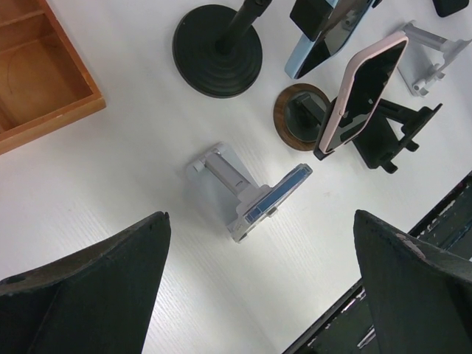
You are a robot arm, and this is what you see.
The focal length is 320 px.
Which direction in the picture, left or right, would the pink-cased phone seen at 398,38 travel if it were pushed directly toward the gripper?
(A) right
(B) left
Answer: B
To tow the pink-cased phone seen at 398,38 toward the nearer side edge of the picture, do you pull it left?
(A) no
(B) yes
Answer: A
